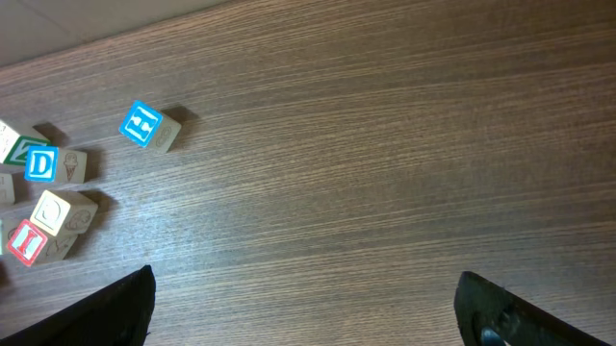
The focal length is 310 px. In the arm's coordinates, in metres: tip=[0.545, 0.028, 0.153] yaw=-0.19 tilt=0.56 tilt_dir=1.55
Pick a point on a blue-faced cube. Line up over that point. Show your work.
Blue-faced cube: pixel (150, 129)
Going straight down, the gripper lands at: (326, 239)
Gap right in the picture ~ -0.140 m
Gap up in the picture ~ 0.086 m
Picture right, in the arm's axes = (cos(yaw), sin(yaw)) = (cos(-0.19), sin(-0.19)) = (0.982, -0.189)
Picture up, in the arm's axes = (-sin(yaw), cos(yaw)) = (0.189, 0.982)
Move = gap right * picture right + gap up * picture up = -0.140 * (0.982, -0.189) + 0.086 * (0.189, 0.982) = (-0.121, 0.111) m
Goal = tip + move = (0.545, 0.028) + (-0.121, 0.111) = (0.424, 0.139) m
Length of the move = sqrt((-0.121)**2 + 0.111**2) = 0.164 m
Lined up to begin with (within 0.02 m)? 0.164 >= 0.02, so no
